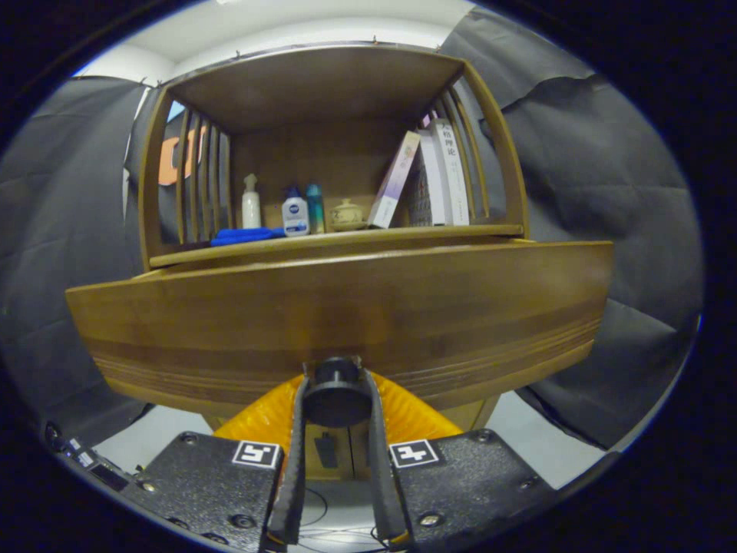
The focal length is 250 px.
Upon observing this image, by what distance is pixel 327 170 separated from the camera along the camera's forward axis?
571 mm

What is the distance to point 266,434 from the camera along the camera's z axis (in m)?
0.073

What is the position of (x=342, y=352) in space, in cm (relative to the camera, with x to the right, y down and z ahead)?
(-1.5, 5.4, 14.5)

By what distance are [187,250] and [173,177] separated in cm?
75.9

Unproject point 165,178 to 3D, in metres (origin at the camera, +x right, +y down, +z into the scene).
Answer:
(-0.862, -0.505, 0.708)

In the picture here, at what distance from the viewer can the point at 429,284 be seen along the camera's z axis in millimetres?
140

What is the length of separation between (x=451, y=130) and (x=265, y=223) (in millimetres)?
514

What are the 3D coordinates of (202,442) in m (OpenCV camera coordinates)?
(-0.055, 0.067, 0.050)

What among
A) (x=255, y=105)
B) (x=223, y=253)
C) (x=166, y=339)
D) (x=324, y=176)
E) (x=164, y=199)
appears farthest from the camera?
(x=164, y=199)

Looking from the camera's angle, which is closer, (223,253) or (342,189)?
(223,253)

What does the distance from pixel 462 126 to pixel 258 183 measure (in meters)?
0.517

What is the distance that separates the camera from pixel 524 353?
16.2 centimetres

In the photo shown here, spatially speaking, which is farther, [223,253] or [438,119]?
[438,119]

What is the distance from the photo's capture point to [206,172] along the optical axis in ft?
1.302

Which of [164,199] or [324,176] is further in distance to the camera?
[164,199]

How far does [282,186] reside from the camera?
0.564 m

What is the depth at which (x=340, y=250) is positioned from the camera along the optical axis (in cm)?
27.3

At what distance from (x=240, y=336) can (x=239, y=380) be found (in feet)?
0.145

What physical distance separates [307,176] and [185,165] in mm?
317

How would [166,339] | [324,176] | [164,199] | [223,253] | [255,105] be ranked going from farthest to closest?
[164,199]
[324,176]
[255,105]
[223,253]
[166,339]

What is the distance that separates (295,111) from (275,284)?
577 millimetres

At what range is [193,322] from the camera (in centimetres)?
13.4

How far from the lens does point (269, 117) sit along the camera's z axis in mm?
448
